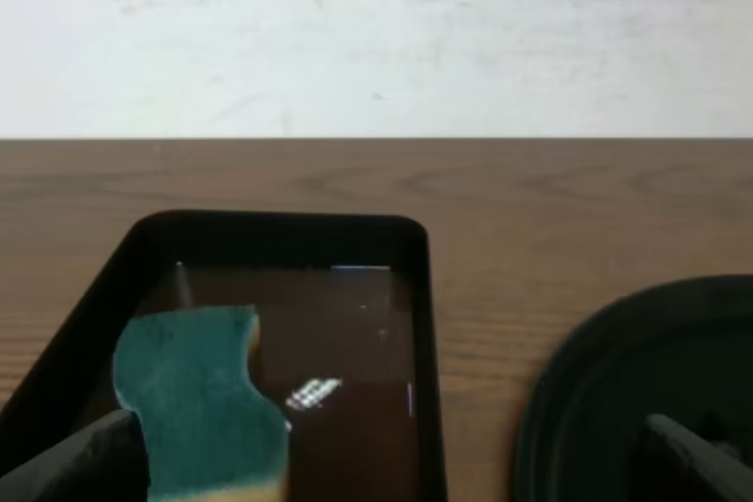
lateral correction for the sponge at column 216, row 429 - left
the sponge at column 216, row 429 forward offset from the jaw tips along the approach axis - 0.13 m
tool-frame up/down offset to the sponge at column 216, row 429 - down by 0.12 m
